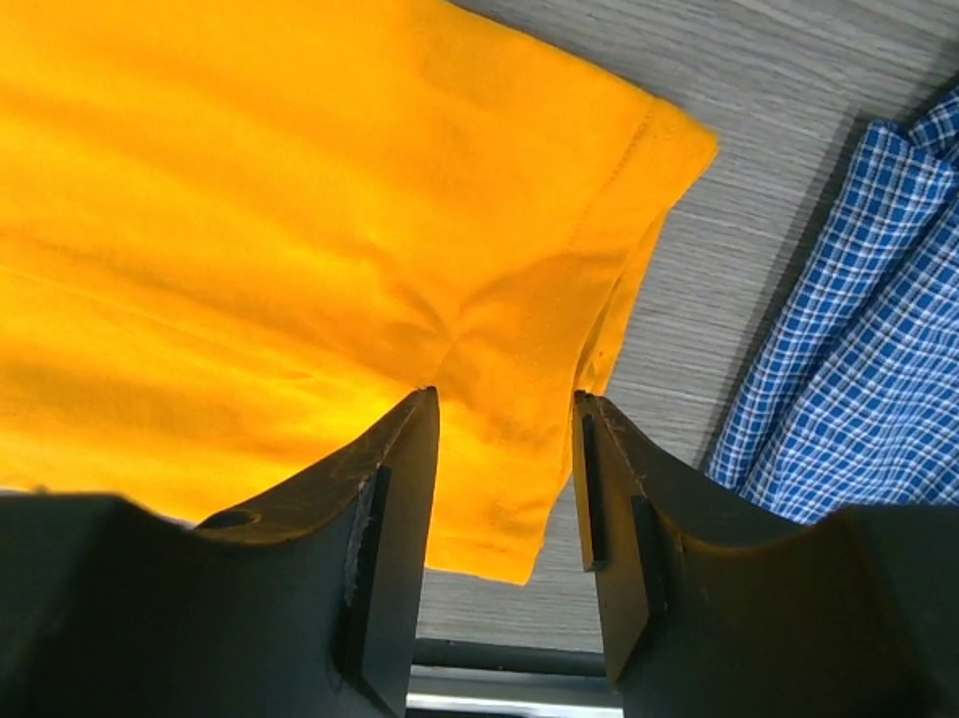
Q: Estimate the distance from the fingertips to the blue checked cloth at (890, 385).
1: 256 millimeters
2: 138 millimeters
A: 2
